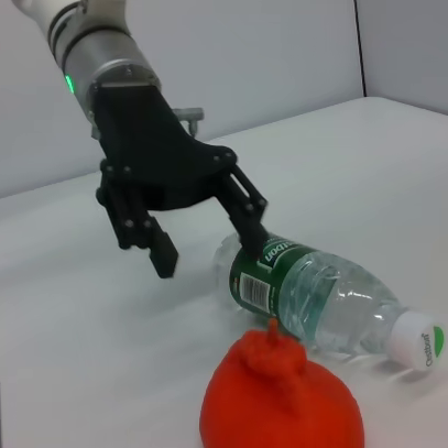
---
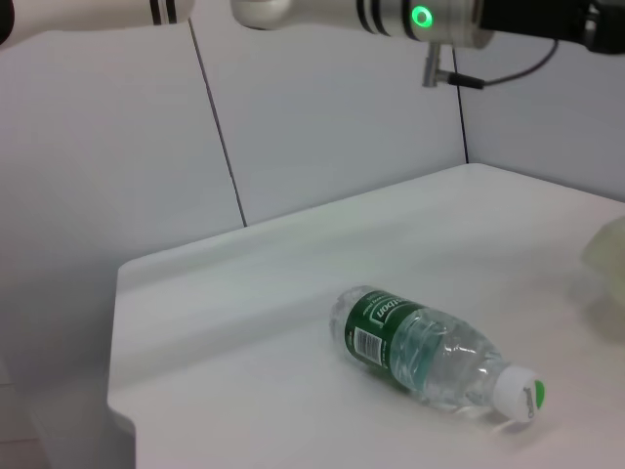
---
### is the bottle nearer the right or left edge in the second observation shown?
right

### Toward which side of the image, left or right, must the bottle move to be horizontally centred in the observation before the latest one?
left

